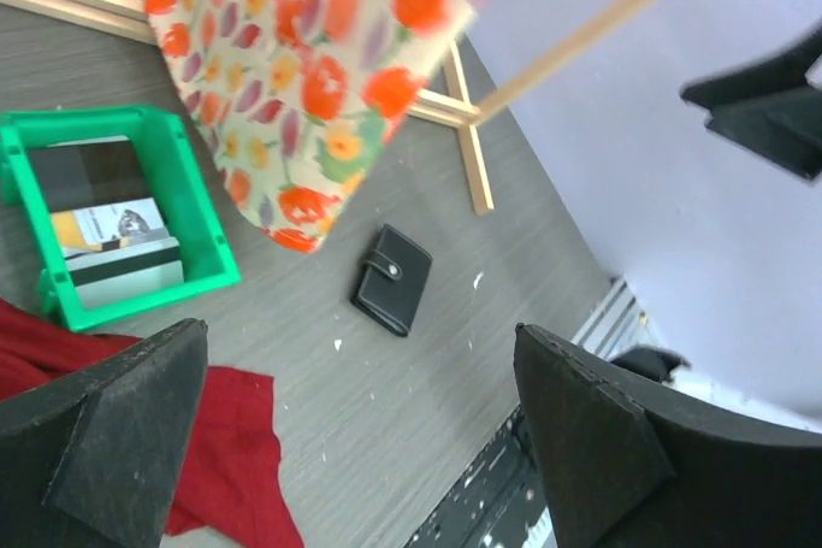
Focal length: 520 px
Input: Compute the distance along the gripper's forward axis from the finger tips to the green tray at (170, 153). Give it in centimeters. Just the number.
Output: 24.4
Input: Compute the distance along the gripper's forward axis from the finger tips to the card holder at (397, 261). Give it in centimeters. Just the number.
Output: 28.3
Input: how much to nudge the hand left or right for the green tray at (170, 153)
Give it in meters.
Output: left 0.151
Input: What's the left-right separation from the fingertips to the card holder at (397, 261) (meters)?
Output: right 0.037
